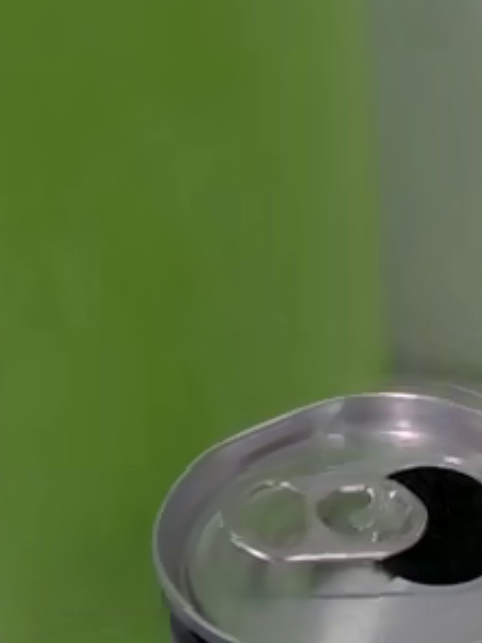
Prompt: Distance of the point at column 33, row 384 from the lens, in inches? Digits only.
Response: 7.1

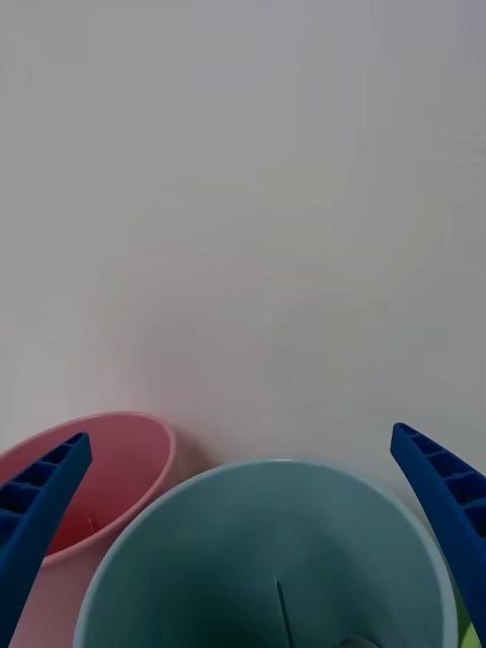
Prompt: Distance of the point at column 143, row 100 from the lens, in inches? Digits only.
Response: 9.7

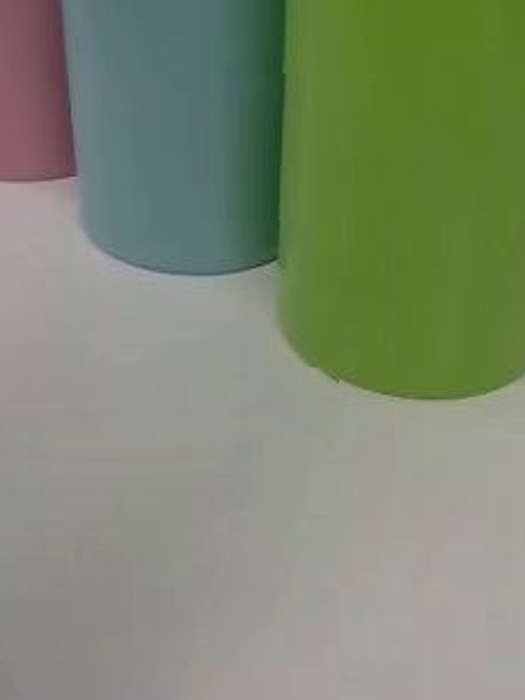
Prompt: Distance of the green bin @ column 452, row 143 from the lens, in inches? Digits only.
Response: 14.6

